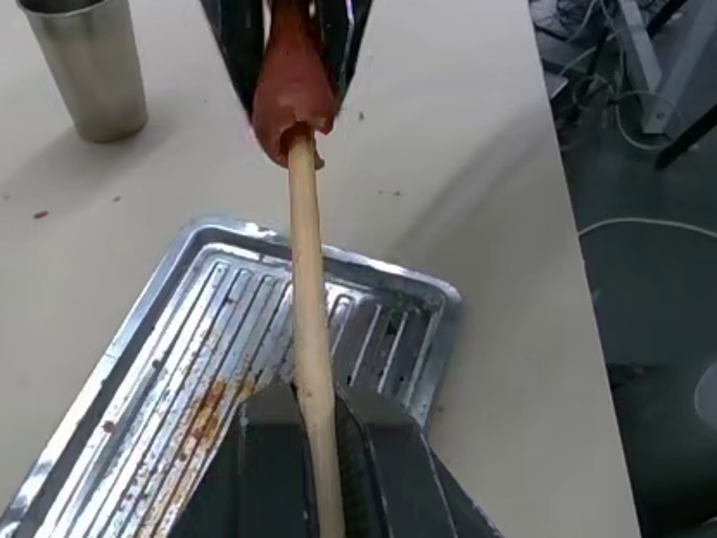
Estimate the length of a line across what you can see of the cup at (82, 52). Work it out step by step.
Physical size ≈ 5.0 cm
Opposite edges: (47, 58), (136, 44)
Size in pixels = √((136 − 47)² + (58 − 44)²) = 90 px
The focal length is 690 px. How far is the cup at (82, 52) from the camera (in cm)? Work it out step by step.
Distance from the camera = focal length × physical size / size in pixels = 690 × 5.0 / 90 = 38.3 cm
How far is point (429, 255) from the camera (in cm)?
33.0
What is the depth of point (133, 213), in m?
0.382
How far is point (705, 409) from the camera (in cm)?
38.3
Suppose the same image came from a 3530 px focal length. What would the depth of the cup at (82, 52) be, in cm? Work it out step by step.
Distance from the camera = focal length × physical size / size in pixels = 3530 × 5.0 / 90 = 196.1 cm
